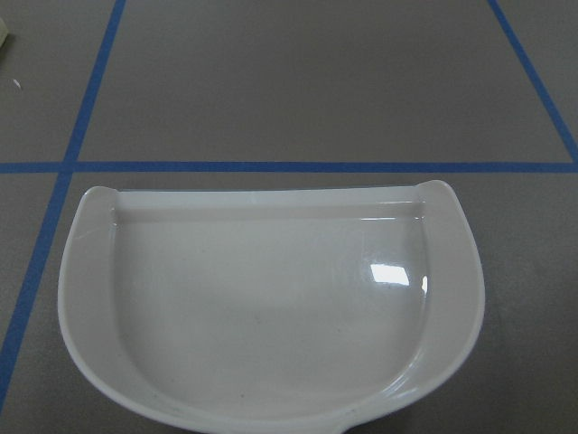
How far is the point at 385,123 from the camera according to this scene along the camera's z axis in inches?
13.68

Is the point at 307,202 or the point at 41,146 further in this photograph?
the point at 41,146

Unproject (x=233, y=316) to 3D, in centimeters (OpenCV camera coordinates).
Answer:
(-3.3, 5.7, 25.0)

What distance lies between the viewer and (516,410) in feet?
0.756

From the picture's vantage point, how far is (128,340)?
24.0 cm

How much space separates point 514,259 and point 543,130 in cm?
13.7

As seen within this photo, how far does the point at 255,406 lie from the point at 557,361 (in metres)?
0.178

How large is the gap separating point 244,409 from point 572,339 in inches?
7.86

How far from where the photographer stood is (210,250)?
0.897ft

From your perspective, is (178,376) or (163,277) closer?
(178,376)

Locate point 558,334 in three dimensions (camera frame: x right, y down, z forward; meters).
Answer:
(0.164, 0.070, 0.255)

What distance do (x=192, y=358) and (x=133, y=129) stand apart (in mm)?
190

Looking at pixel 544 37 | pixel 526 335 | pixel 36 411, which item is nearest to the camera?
pixel 36 411

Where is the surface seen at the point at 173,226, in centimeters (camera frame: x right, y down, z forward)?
(-7.7, 0.5, 28.1)

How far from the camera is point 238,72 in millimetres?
373

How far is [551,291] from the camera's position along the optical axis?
0.887 ft

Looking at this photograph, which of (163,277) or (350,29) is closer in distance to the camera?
(163,277)

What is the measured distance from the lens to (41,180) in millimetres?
301

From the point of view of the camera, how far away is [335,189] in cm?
30.6

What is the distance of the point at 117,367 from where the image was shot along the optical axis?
8.86 inches

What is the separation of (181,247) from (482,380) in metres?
0.198

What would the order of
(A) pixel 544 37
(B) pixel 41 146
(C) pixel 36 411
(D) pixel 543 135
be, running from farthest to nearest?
(A) pixel 544 37 → (D) pixel 543 135 → (B) pixel 41 146 → (C) pixel 36 411

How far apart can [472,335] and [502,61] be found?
0.974 ft
